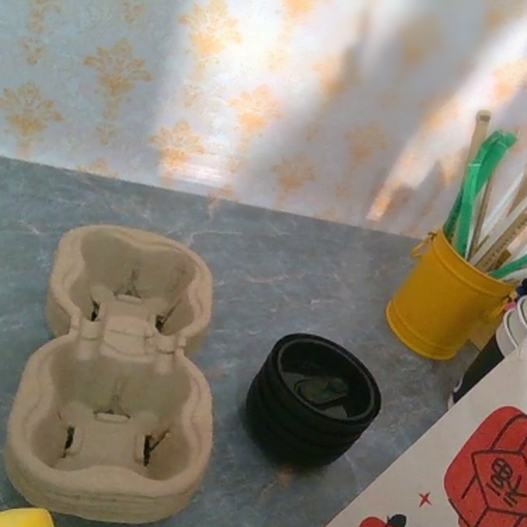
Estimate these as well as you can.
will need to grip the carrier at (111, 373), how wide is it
10.2 cm
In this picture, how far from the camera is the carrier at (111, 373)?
33.4 cm
